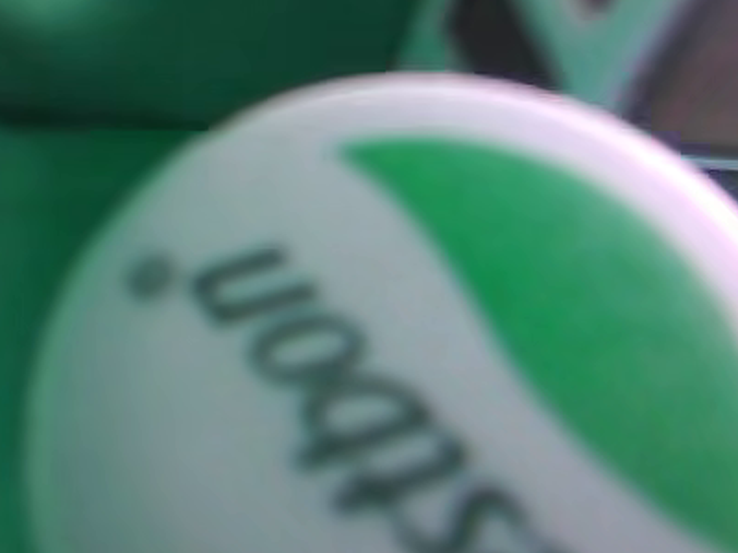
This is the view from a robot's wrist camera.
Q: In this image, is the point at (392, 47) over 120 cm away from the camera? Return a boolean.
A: False
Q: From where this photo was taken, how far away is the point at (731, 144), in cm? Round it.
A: 39 cm
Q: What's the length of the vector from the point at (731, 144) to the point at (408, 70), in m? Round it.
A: 0.27 m
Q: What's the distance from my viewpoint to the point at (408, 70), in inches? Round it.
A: 24 in
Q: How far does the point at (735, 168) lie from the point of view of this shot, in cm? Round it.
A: 40 cm
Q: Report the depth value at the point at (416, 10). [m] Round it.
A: 0.58 m
